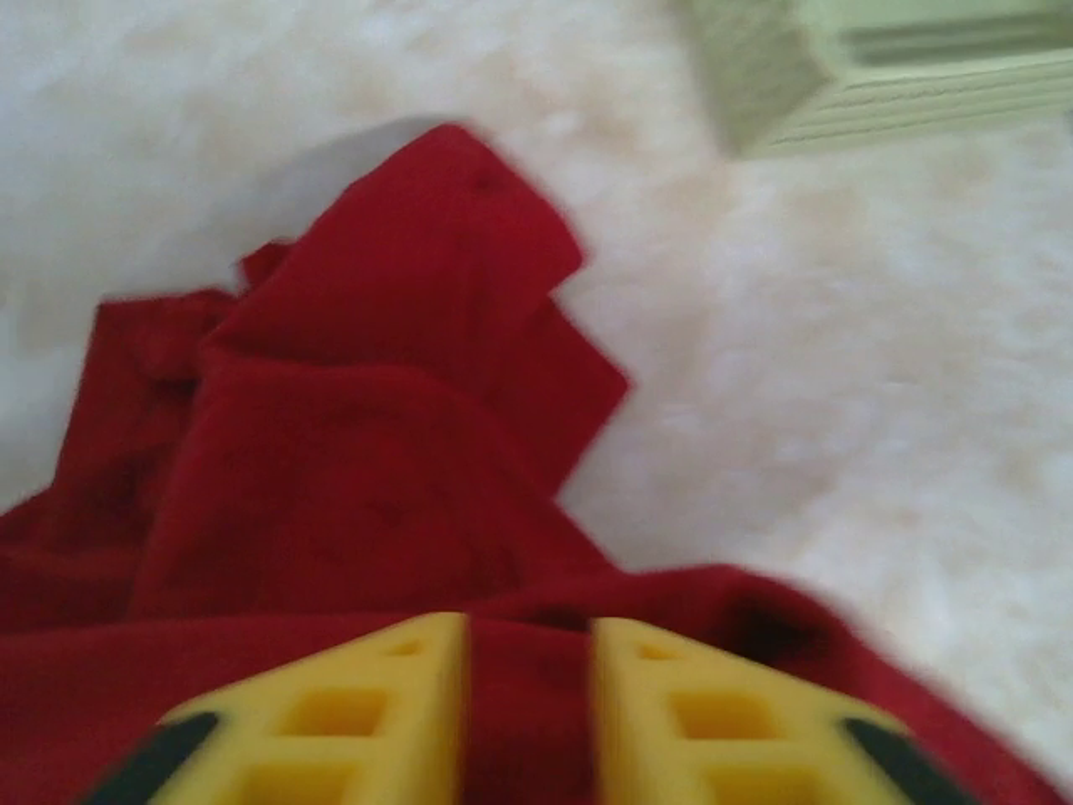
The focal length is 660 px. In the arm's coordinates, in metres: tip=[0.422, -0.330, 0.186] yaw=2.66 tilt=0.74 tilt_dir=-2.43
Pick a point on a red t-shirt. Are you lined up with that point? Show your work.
Red t-shirt: pixel (369, 455)
Where the gripper would land if lowered straight down: (413, 601)
Gap right in the image ≈ -0.016 m
Gap up in the image ≈ 0.043 m
Image right, in the arm's axes = (cos(yaw), sin(yaw)) = (cos(2.66), sin(2.66)) = (-0.886, 0.463)
Image up, in the arm's axes = (-sin(yaw), cos(yaw)) = (-0.463, -0.886)
Move = gap right * image right + gap up * image up = -0.016 * (-0.886, 0.463) + 0.043 * (-0.463, -0.886) = (-0.006, -0.046) m
Goal = tip + move = (0.422, -0.330) + (-0.006, -0.046) = (0.416, -0.376) m
Distance to move = sqrt((-0.006)^2 + (-0.046)^2) = 0.046 m
Lined up (within 0.02 m)? 0.046 >= 0.02, so no
